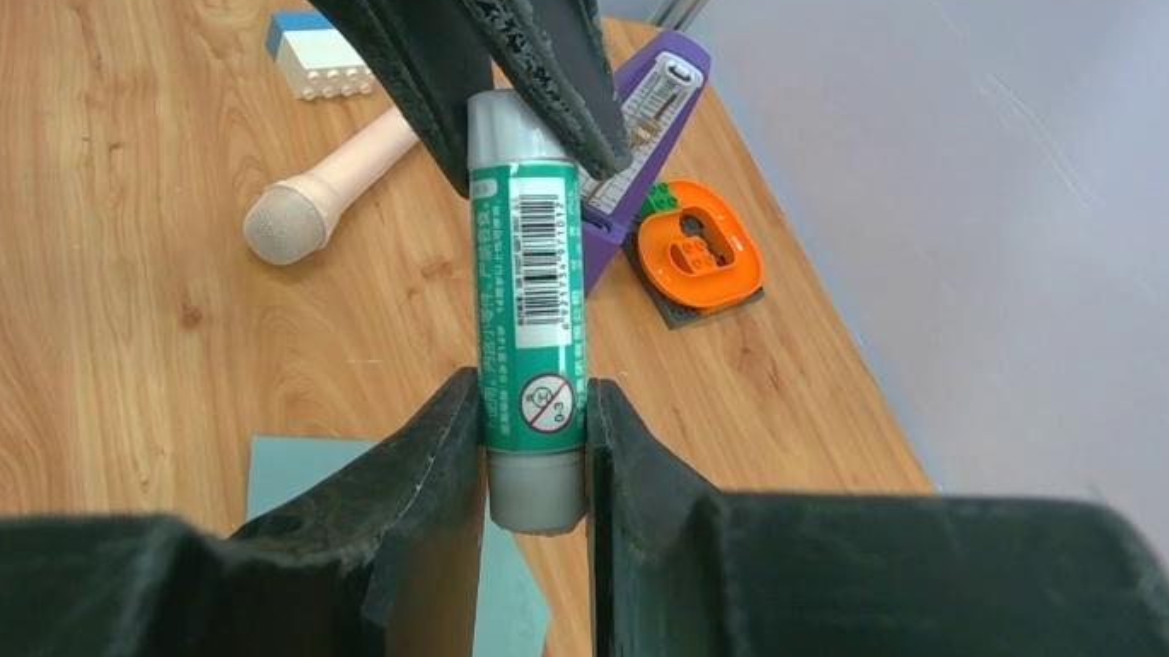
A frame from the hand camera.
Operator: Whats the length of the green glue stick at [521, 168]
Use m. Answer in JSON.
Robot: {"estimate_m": 0.071}
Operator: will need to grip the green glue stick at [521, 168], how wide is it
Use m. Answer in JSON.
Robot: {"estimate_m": 0.017}
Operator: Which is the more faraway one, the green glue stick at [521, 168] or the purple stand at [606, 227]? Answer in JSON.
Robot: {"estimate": "purple stand"}
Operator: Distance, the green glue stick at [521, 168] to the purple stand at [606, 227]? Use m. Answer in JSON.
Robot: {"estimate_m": 0.435}
